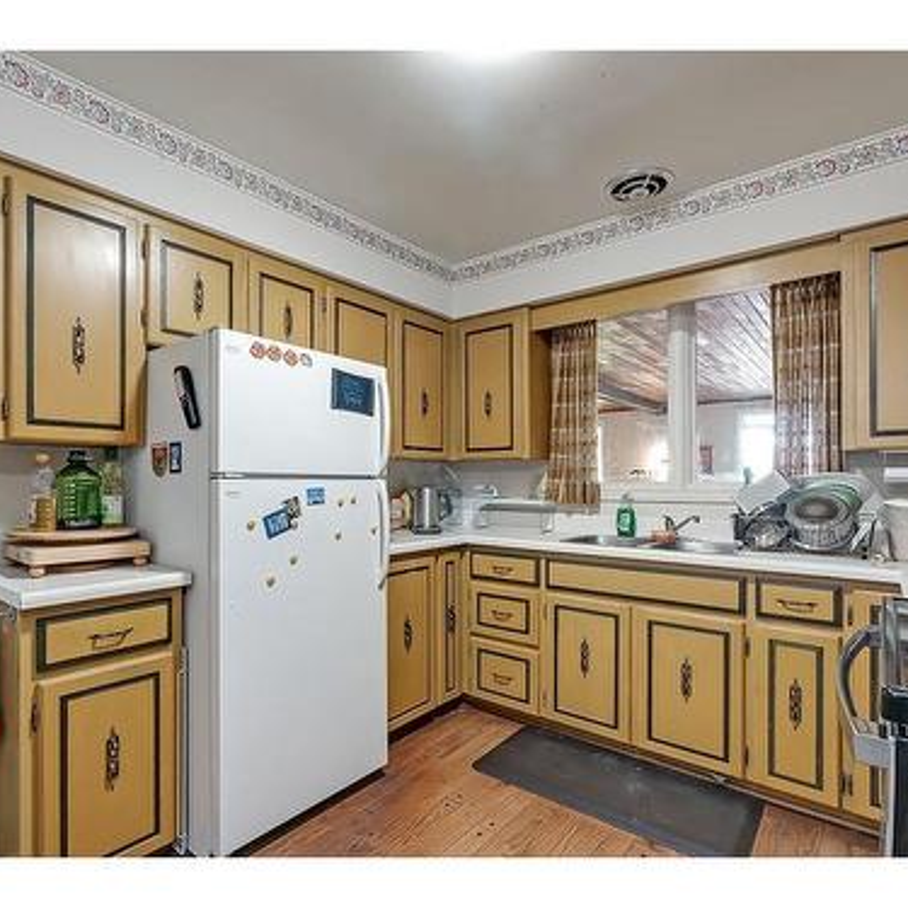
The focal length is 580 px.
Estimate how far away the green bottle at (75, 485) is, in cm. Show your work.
Opposite edges: (76, 449), (79, 529)
Physical size ≈ 26.6 cm
Size in the image = sqrt((79 - 76)^2 + (529 - 449)^2) = 80 px
Depth = focal length * physical size / size in the image = 580 * 26.6 / 80 = 192.8 cm
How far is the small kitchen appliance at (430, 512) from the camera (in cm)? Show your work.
Opposite edges: (430, 486), (430, 534)
Physical size ≈ 26.1 cm
Size in the image = 534 - 486 = 48 px
Depth = focal length * physical size / size in the image = 580 * 26.1 / 48 = 315.4 cm
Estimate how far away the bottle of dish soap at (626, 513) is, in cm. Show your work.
Opposite edges: (624, 493), (627, 538)
Physical size ≈ 22.0 cm
Size in the image = sqrt((627 - 624)^2 + (538 - 493)^2) = 45 px
Depth = focal length * physical size / size in the image = 580 * 22.0 / 45 = 283.6 cm
